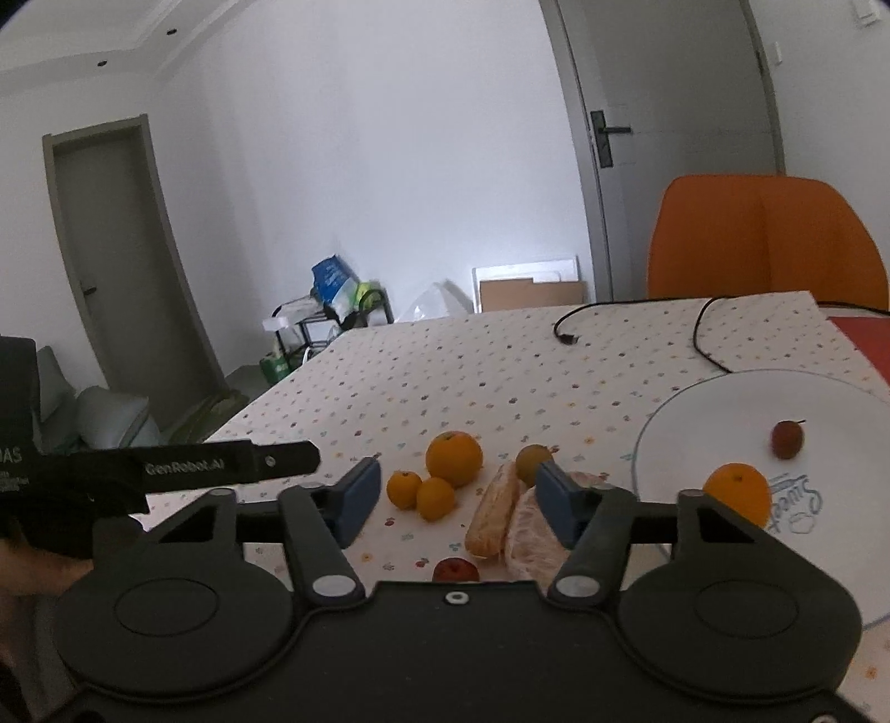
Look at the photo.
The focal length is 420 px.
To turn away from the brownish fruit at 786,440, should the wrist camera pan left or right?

left

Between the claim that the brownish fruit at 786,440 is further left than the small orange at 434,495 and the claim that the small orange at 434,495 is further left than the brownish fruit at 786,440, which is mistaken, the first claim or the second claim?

the first claim

